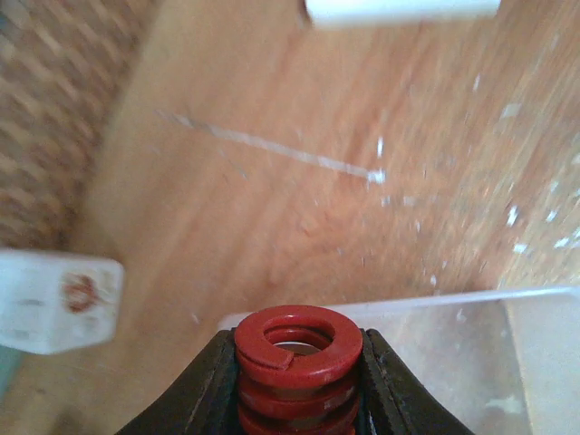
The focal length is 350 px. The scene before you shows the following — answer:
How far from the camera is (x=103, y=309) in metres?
0.237

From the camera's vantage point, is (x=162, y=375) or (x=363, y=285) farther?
(x=162, y=375)

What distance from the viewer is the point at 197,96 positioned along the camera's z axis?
0.856 feet

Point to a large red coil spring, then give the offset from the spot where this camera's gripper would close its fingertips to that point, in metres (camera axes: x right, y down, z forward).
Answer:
(294, 369), offset (-0.001, -0.005, -0.027)

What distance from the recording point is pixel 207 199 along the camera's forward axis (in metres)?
0.247

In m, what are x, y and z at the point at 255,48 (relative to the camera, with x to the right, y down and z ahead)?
(-0.030, -0.125, 0.254)

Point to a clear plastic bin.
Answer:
(471,344)

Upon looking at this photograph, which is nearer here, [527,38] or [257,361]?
[257,361]

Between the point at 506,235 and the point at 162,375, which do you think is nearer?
the point at 506,235

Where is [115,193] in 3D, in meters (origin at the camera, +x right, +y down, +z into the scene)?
(-0.137, -0.022, 0.267)

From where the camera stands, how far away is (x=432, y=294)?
0.663 feet

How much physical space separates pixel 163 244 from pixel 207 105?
0.105 m

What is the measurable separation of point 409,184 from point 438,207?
2.2 centimetres

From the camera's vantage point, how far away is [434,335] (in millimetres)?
198

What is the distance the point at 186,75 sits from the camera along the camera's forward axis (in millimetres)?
266

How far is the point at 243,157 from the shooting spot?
245mm

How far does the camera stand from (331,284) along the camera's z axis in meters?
0.218

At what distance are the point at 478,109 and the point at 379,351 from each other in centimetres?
18.9

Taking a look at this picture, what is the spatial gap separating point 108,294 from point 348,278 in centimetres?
16.3
